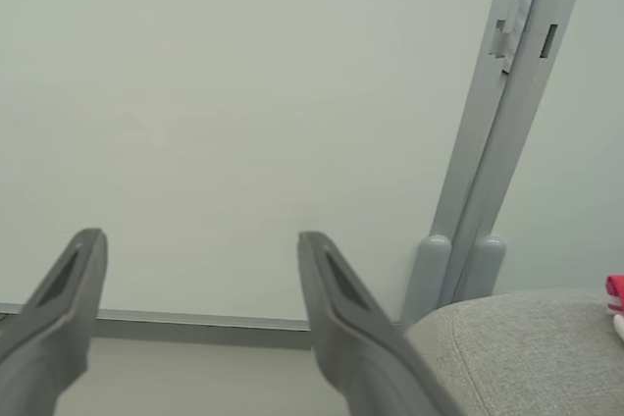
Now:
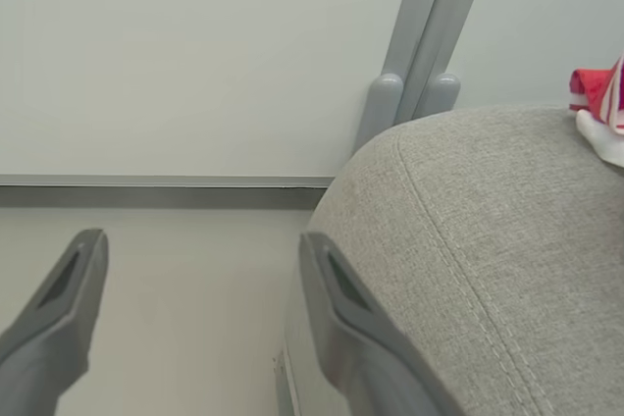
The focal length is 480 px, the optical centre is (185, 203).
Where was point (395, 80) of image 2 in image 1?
[443, 241]
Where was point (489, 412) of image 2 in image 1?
out of view
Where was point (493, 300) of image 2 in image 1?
out of view
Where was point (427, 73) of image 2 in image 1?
[473, 234]
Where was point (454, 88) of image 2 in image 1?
[500, 251]
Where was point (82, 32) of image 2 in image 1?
[160, 192]
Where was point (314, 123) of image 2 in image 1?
[367, 274]
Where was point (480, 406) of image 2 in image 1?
out of view
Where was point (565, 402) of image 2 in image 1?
out of view
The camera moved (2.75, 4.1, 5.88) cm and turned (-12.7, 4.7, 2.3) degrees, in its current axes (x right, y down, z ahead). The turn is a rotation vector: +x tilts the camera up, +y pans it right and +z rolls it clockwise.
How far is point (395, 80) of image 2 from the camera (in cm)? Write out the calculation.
Match in image 1: (443, 241)
Lens distortion: small
Without the rotation = (443, 241) rotated by (12.7, -4.7, -2.3) degrees = (395, 125)
Parallax in y = 125 - 80 = 45 px
Pixels from centre = 125 - 203 = -78 px
Depth = (focal length * move down - pixels from centre * move ahead) / parallax = (480 * 4.1 - (-78) * 5.88) / 45 = (1968 - (-458.64)) / 45 = 2426.64 / 45 = 53.9 cm
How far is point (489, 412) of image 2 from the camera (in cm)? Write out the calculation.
Match in image 1: out of view, so can't triangulate
Estimated depth ≈ 17.9 cm
